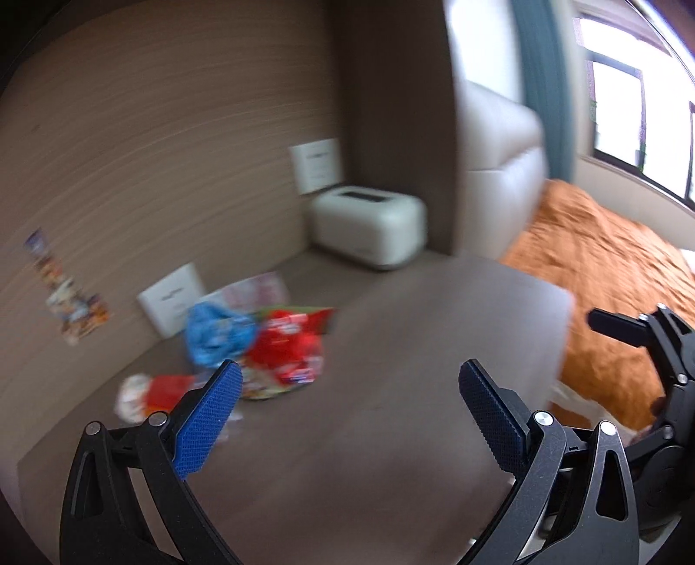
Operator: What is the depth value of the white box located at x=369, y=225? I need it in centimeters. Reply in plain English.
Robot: Maybe 36.4 centimeters.
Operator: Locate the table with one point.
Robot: x=391, y=390
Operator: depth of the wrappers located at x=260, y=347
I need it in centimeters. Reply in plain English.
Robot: 24.5 centimeters or so.
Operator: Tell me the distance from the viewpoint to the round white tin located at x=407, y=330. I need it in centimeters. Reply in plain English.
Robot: No round white tin in view, so I can't say.
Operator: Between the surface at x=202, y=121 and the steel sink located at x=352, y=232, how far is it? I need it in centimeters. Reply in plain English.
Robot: No steel sink in view, so I can't say.
